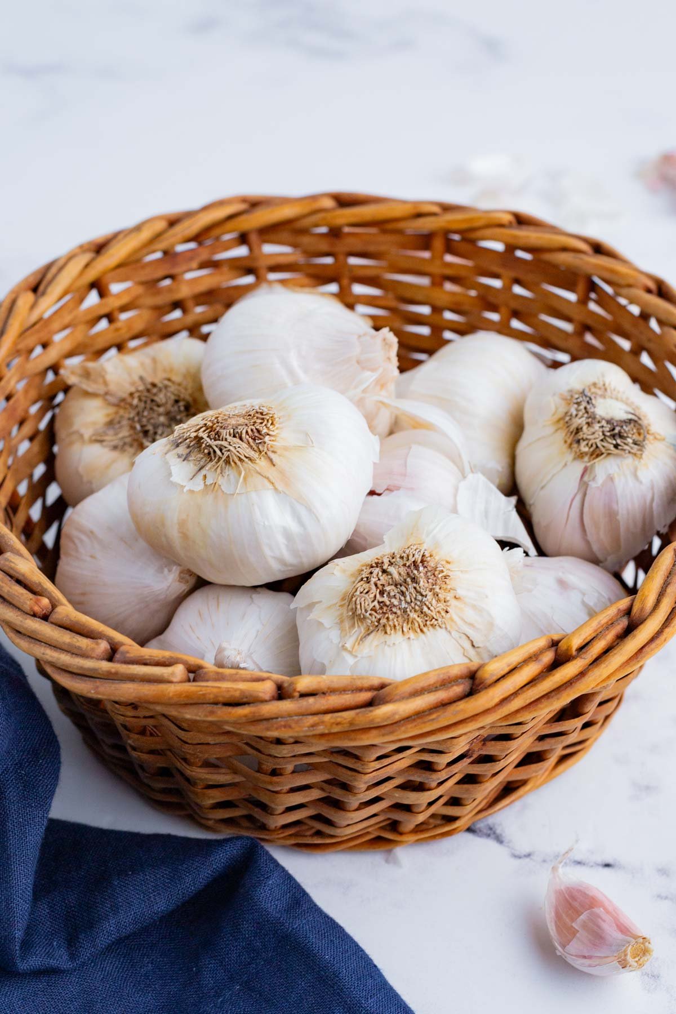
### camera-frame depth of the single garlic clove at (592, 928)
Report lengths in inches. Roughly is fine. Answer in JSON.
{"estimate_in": 14}

